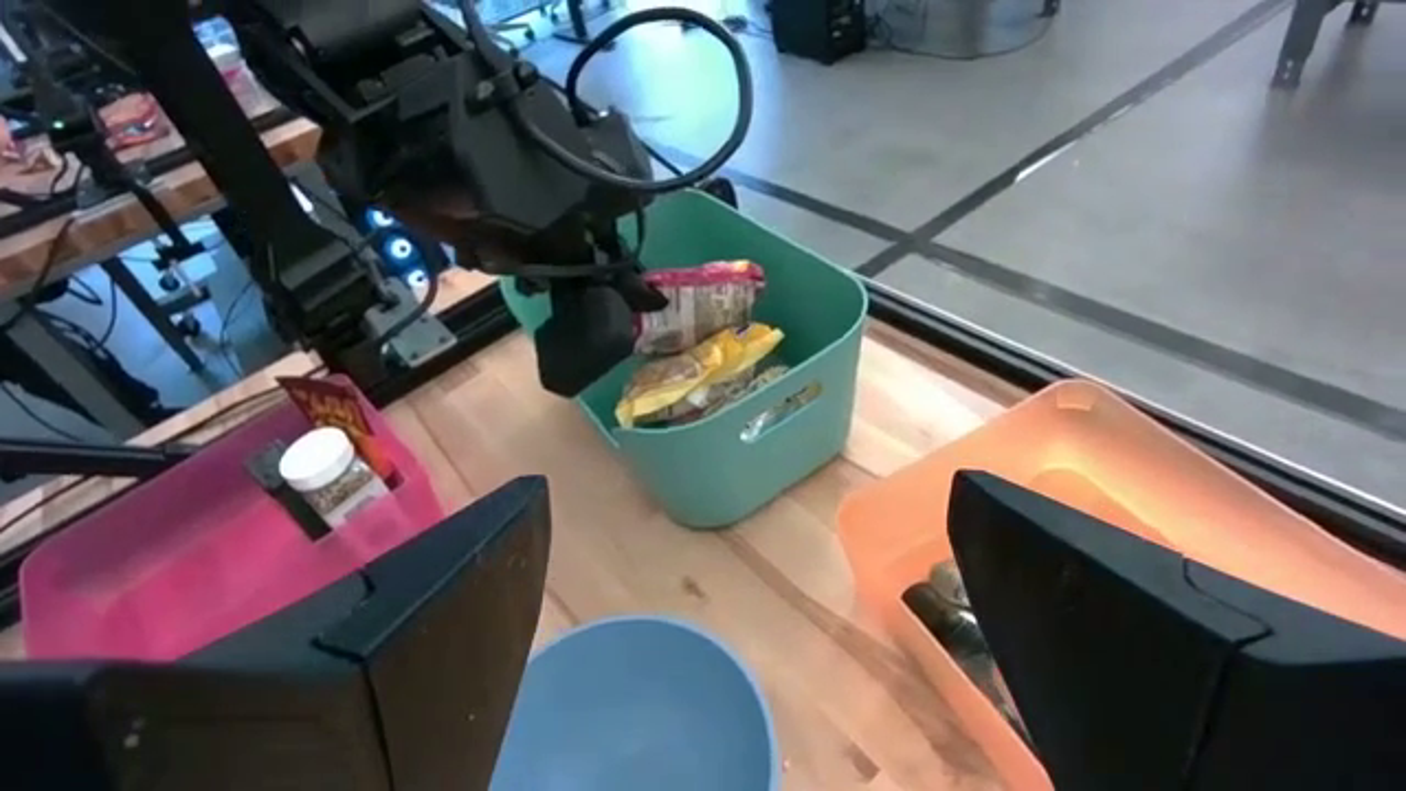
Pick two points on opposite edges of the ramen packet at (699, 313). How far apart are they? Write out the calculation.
Physical size: about 5.2 cm
Edges: (693, 267), (703, 339)
Size in pixels = sqrt((703 - 693)^2 + (339 - 267)^2) = 73 px
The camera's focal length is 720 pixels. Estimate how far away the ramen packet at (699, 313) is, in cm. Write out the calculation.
Depth = focal length * physical size / size in pixels = 720 * 5.2 / 73 = 51.3 cm
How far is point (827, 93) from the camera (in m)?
3.16
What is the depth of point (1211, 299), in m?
1.75
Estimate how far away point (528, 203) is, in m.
0.31
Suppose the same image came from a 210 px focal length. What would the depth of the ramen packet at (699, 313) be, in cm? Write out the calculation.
Depth = focal length * physical size / size in pixels = 210 * 5.2 / 73 = 15.0 cm
